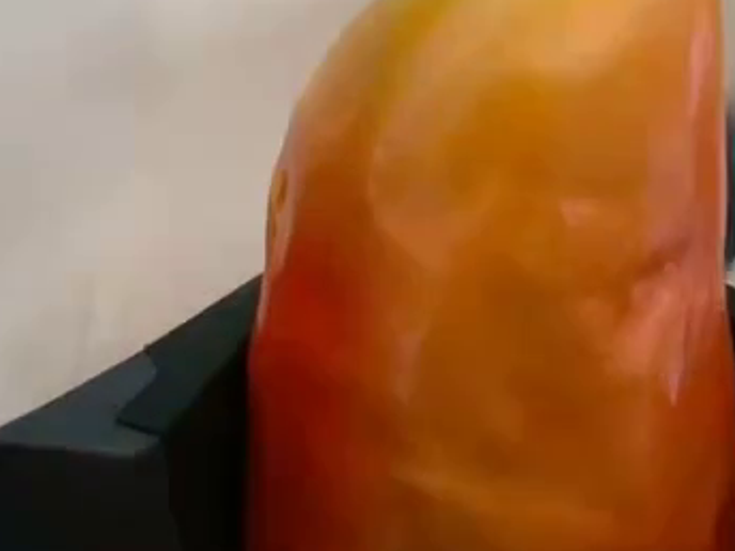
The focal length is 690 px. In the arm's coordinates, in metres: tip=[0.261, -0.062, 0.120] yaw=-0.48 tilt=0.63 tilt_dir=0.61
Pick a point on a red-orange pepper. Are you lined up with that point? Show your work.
Red-orange pepper: pixel (505, 240)
Where the gripper would land, going straight down: (477, 304)
Gap right in the image ≈ -0.016 m (measured in the arm's xy plane; from this camera angle, the point appears right of the landing spot)
Gap up in the image ≈ 0.005 m
Image right, in the arm's axes = (cos(yaw), sin(yaw)) = (cos(-0.48), sin(-0.48)) = (0.887, -0.462)
Image up, in the arm's axes = (-sin(yaw), cos(yaw)) = (0.462, 0.887)
Move = gap right × image right + gap up × image up = -0.016 × (0.887, -0.462) + 0.005 × (0.462, 0.887) = (-0.012, 0.012) m
New position = tip + move = (0.261, -0.062) + (-0.012, 0.012) = (0.249, -0.050) m
Length of the move = √((-0.012)² + 0.012²) = 0.017 m
Lined up (within 0.02 m)? 0.017 < 0.02, so yes
